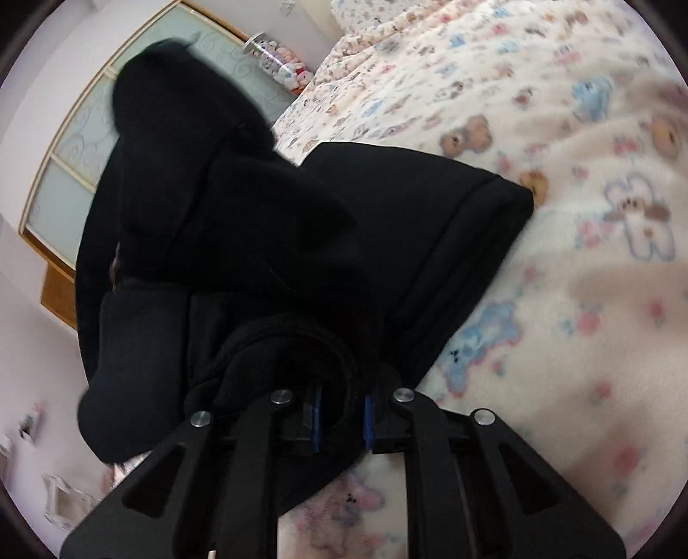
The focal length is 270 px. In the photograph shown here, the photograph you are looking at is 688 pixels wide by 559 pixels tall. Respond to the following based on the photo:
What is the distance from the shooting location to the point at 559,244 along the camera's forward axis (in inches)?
2.96

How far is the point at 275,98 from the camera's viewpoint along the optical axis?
1.739m

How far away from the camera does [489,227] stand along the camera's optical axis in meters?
0.092

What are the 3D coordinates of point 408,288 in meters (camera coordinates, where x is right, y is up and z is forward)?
(0.025, -0.003, 0.101)

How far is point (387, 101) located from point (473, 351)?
326 millimetres

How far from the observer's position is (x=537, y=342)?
0.218 feet

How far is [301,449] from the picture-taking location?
6.2 centimetres

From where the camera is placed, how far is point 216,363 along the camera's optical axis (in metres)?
0.075

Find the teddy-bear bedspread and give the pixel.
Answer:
[580,301]

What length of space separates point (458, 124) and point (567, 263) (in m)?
0.133

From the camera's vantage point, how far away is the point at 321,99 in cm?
70.8

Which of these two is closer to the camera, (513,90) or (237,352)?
(237,352)

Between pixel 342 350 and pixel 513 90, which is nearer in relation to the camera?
pixel 342 350

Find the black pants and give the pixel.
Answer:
[267,240]

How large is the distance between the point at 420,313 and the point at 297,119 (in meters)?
0.859

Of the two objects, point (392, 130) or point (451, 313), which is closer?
point (451, 313)

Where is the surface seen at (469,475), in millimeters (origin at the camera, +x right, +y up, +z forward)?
(34, -52, 51)

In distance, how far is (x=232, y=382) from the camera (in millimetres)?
75

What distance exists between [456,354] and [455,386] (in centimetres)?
1.3
